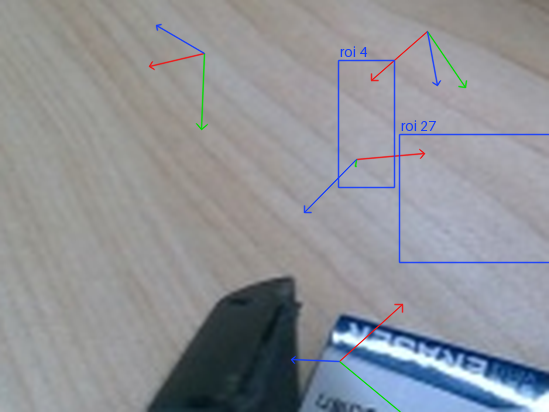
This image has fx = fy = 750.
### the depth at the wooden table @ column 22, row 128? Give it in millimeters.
Approximately 149mm

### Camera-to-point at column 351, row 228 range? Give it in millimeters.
Approximately 125mm

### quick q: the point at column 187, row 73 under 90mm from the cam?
No

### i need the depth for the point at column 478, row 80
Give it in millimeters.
Approximately 141mm

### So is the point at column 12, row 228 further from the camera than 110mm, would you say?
Yes

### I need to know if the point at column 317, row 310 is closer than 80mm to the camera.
No

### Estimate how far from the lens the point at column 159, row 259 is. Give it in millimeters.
Approximately 127mm

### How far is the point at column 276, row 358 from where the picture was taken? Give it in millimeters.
Approximately 78mm

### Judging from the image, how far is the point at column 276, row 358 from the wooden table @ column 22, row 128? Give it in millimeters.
Approximately 89mm

